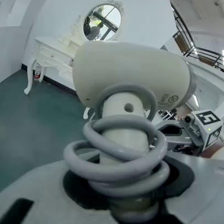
Q1. I need to know: is the cream hair dryer at (131, 80) over 2 inches from the camera? Reply YES or NO.
A1. YES

Q2. Camera distance of the spot at pixel (58, 115)? In inches, please. Number only.
A2. 43.1

Q3. Looking at this photo, what's the depth of the spot at pixel (125, 98)? In inches, please. Number only.
A3. 3.5

Q4. I'd like to know the distance between the spot at pixel (58, 115) and the cream hair dryer at (131, 80). In inches, please. Number only.
A4. 50.5

Q5. which is deeper the spot at pixel (63, 75) or the spot at pixel (121, 136)
A5. spot at pixel (63, 75)

Q6. Between the spot at pixel (98, 86) and the spot at pixel (50, 98), which is further from where the shot was taken?
A6. spot at pixel (50, 98)

Q7. How far does the spot at pixel (98, 86) sit from the spot at pixel (125, 98)? In inches, please. Number only.
A7. 1.5

